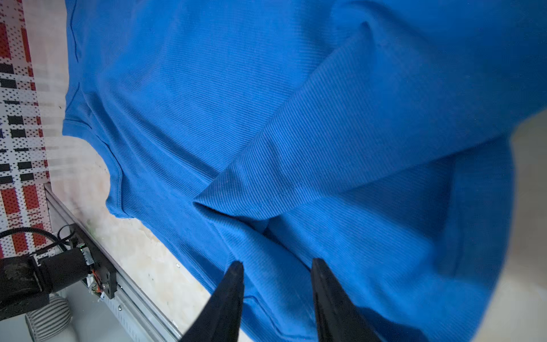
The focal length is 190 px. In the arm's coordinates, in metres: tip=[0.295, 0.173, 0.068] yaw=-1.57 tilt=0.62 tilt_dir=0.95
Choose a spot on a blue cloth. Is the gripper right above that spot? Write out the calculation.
Blue cloth: at (295, 131)
Going straight down, the gripper lands at: (310, 233)
Offset right in the picture ≈ -0.006 m
Offset up in the picture ≈ 0.068 m
Picture right, in the arm's axes = (cos(yaw), sin(yaw)) = (cos(-1.57), sin(-1.57)) = (0.001, -1.000)
Picture up, in the arm's axes = (-sin(yaw), cos(yaw)) = (1.000, 0.001)
Move = offset right * picture right + offset up * picture up = -0.006 * (0.001, -1.000) + 0.068 * (1.000, 0.001) = (0.068, 0.006) m
Target = tip + move = (0.295, 0.173) + (0.068, 0.006) = (0.363, 0.179) m
Length of the move = sqrt(0.068^2 + 0.006^2) = 0.068 m
Lined up (within 0.02 m)? 0.068 >= 0.02, so no
